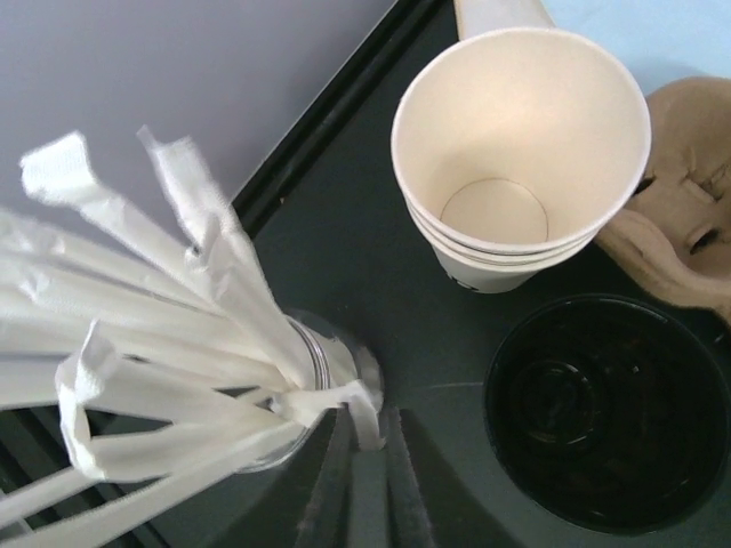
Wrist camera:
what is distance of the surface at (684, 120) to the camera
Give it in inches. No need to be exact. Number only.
9
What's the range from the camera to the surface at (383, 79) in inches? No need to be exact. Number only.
14
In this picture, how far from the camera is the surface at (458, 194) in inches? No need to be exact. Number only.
10
